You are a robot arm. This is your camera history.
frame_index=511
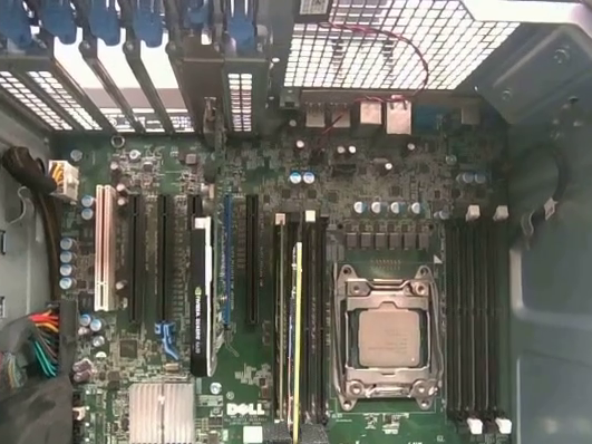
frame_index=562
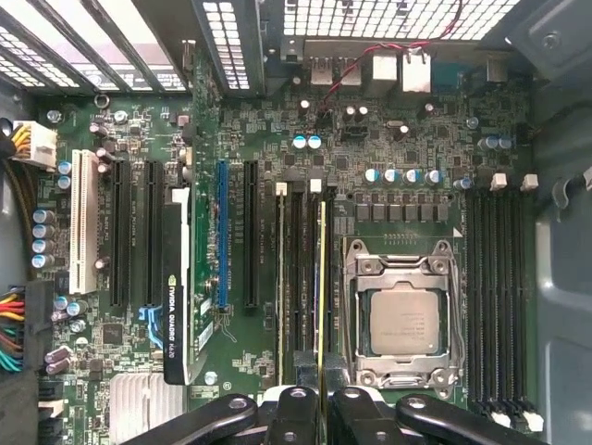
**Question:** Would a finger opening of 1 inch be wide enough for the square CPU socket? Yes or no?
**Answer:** No

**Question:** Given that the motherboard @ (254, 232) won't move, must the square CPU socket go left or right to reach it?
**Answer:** Left

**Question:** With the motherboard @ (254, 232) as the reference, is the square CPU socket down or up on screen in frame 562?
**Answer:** Down

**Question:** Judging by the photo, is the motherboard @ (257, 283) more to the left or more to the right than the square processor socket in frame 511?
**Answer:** Left

